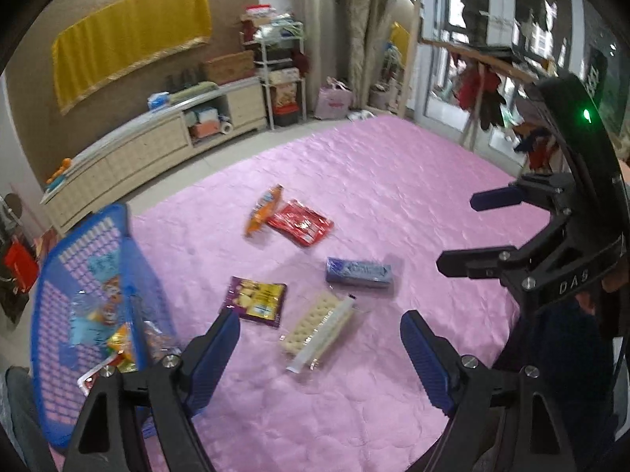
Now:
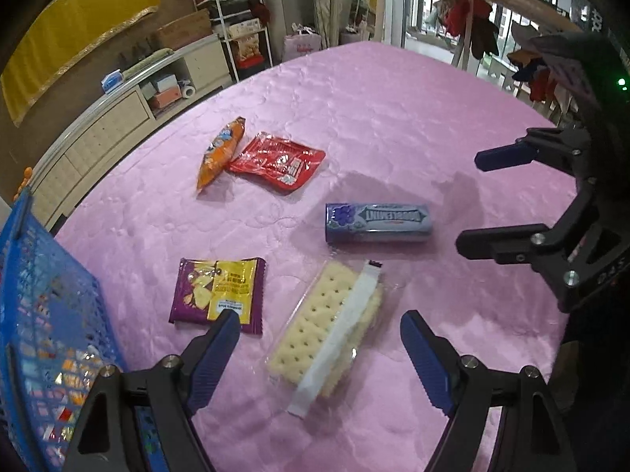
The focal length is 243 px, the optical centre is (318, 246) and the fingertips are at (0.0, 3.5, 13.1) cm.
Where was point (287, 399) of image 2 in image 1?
[288, 364]
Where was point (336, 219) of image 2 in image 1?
[332, 267]
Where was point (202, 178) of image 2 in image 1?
[250, 226]
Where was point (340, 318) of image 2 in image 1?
[325, 322]
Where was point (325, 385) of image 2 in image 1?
[311, 357]
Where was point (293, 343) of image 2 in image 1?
[297, 332]
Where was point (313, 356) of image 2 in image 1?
[306, 341]
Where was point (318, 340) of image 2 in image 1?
[311, 332]
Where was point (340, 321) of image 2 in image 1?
[325, 323]
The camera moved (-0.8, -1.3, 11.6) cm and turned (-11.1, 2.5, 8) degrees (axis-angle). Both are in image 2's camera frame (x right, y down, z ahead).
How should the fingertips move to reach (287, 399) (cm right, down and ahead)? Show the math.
In image 1: (288, 364)
Lens distortion: too large to triangulate
Depth by eye ≈ 12.5 cm
Right of the camera ≈ -1.9 cm
Down from the camera ≈ 9.3 cm
Offset = (right, down, depth) - fingertips = (-1.9, 9.3, 12.5) - (0.0, 3.5, 13.1) = (-1.9, 5.8, -0.6) cm
Between the fingers? no
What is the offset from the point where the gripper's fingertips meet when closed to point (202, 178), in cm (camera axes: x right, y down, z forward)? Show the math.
In image 1: (250, 226)
Lens distortion: too large to triangulate
Depth by eye ≈ 20.3 cm
Right of the camera ≈ -10.9 cm
Down from the camera ≈ -6.4 cm
Offset = (right, down, depth) - fingertips = (-10.9, -6.4, 20.3) - (0.0, 3.5, 13.1) = (-10.9, -9.9, 7.2) cm
Between the fingers? no
